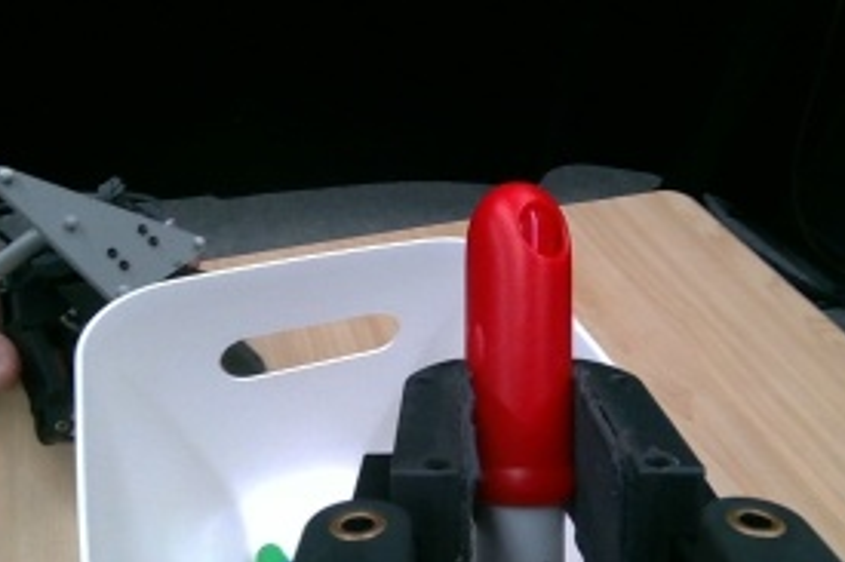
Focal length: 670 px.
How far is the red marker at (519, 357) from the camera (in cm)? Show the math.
Actual span ≈ 5.2 cm
Endpoints: (519, 182), (519, 505)
Span in the image = 505 − 182 = 323 px
Distance = focal length × actual span ÷ span in the image = 670 × 5.2 ÷ 323 = 10.8 cm
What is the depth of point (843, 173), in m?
1.475
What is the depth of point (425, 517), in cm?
7.5
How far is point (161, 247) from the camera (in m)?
0.314
